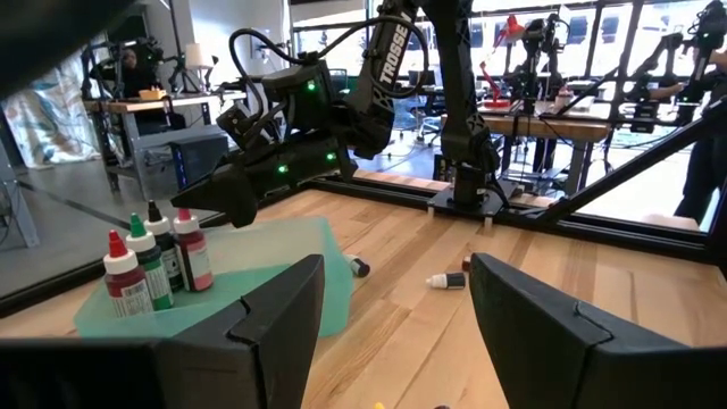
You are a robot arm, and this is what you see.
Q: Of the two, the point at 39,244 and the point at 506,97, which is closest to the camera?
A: the point at 506,97
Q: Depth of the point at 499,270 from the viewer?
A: ~8.9 centimeters
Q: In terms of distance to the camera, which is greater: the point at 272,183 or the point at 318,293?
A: the point at 272,183
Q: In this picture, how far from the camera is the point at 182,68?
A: ~332.6 centimeters
